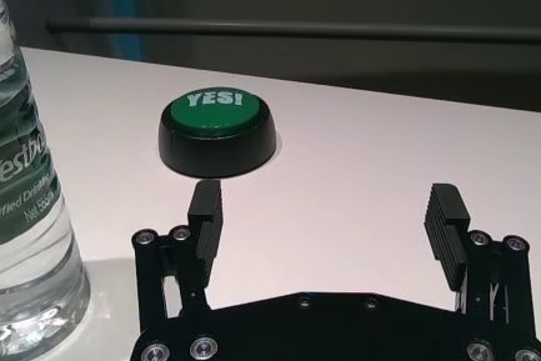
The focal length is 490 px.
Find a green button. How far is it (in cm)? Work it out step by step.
Position in the image: (208, 111)
Endpoints: (170, 112), (258, 112)
Apparent span = 258 − 170 = 88 px
True span ≈ 6.1 cm
Depth = focal length × true span / apparent span = 490 × 6.1 / 88 = 34.0 cm
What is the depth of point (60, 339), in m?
0.23
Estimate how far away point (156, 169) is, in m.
0.35
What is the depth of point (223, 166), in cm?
33.5
